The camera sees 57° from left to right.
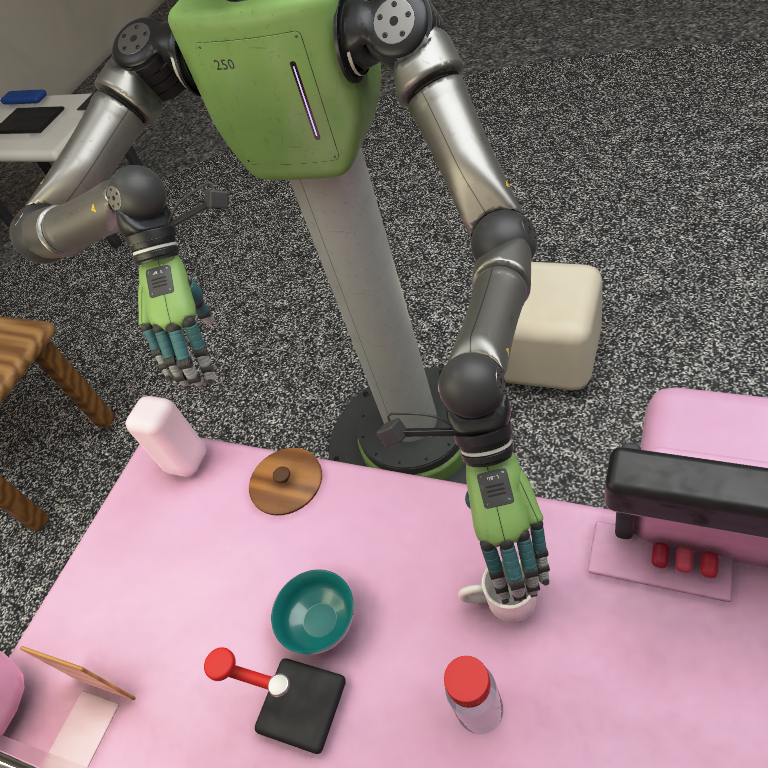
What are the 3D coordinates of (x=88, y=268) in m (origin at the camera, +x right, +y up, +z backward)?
(-1.291, 0.505, -3.063)

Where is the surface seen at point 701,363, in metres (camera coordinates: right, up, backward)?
(0.927, 0.060, -2.046)

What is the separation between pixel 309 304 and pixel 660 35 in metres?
2.097

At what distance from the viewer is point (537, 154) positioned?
2.847 metres

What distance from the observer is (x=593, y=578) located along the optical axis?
96.2 centimetres

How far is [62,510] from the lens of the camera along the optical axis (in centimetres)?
224.3

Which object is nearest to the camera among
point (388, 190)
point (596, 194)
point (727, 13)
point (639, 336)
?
point (639, 336)

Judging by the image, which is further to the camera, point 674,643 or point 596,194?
point 596,194

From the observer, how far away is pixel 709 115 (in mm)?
2754

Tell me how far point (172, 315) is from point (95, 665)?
0.551m

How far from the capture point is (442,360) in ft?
7.469

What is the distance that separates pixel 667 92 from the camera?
291.1 cm

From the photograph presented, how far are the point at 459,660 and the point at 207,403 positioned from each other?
5.741 ft

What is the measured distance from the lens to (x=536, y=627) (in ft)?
3.077

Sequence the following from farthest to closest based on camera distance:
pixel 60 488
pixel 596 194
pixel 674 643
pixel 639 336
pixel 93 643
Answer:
1. pixel 596 194
2. pixel 60 488
3. pixel 639 336
4. pixel 93 643
5. pixel 674 643

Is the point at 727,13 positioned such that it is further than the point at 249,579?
Yes

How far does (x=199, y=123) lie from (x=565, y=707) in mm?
3515

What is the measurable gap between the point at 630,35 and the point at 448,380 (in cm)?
315.7

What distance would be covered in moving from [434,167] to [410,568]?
226.2 cm

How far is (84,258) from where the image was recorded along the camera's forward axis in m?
3.119

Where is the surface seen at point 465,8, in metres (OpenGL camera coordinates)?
(0.442, 2.037, -3.803)

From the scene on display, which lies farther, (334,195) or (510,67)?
(510,67)

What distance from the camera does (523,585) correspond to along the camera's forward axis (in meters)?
0.785
